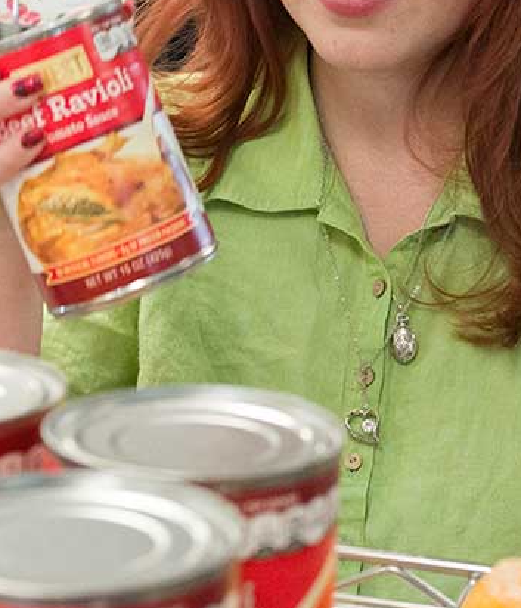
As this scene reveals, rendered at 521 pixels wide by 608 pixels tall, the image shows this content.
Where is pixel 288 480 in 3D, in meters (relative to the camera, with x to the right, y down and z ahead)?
(0.01, 0.06, 0.68)

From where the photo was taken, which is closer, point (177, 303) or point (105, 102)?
point (105, 102)

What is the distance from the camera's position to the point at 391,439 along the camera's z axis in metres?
1.47

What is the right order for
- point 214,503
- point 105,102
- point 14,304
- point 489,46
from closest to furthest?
point 214,503 → point 105,102 → point 14,304 → point 489,46

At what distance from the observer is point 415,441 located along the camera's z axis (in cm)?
146

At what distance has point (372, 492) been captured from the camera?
145 centimetres

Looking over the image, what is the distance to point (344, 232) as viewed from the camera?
1.52m

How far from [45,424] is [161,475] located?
8cm

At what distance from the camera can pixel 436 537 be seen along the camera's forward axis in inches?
56.8

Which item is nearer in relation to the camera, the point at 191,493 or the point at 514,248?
the point at 191,493

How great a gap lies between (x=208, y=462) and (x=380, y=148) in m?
0.88

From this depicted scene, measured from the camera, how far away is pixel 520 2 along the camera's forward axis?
1.46m

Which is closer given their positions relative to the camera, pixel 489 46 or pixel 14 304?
pixel 14 304

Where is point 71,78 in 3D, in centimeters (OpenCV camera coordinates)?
(-9, -11, 89)

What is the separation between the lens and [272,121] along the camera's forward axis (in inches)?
61.5

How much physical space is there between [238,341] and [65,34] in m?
0.67

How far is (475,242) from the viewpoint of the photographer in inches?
59.7

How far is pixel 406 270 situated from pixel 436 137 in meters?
0.12

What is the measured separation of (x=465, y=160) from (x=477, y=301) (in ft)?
0.41

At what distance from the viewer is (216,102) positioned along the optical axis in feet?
5.14

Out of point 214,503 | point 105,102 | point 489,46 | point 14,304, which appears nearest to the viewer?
point 214,503

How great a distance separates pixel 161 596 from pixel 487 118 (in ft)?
3.22

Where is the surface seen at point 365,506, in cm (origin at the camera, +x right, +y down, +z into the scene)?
(8, 16, 145)
